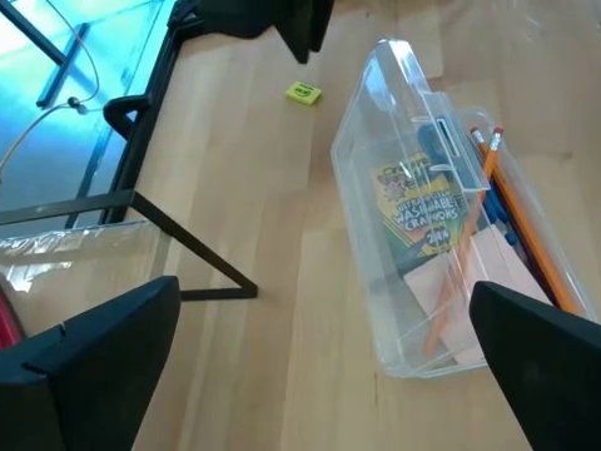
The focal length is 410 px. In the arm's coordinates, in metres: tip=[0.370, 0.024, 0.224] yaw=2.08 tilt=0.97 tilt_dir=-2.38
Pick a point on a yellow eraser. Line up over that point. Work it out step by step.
Yellow eraser: pixel (303, 93)
Going straight down, the gripper lands at: (416, 418)
Gap right in the image ≈ -0.070 m
Gap up in the image ≈ 0.360 m
Image right, in the arm's axes = (cos(yaw), sin(yaw)) = (cos(2.08), sin(2.08)) = (-0.487, 0.873)
Image up, in the arm's axes = (-sin(yaw), cos(yaw)) = (-0.873, -0.487)
Move = gap right × image right + gap up × image up = -0.070 × (-0.487, 0.873) + 0.360 × (-0.873, -0.487) = (-0.280, -0.236) m
Goal = tip + move = (0.370, 0.024) + (-0.280, -0.236) = (0.090, -0.212) m
Length of the move = √((-0.280)² + (-0.236)²) = 0.366 m
Lined up already (within 0.02 m)? 0.366 ≥ 0.02, so no
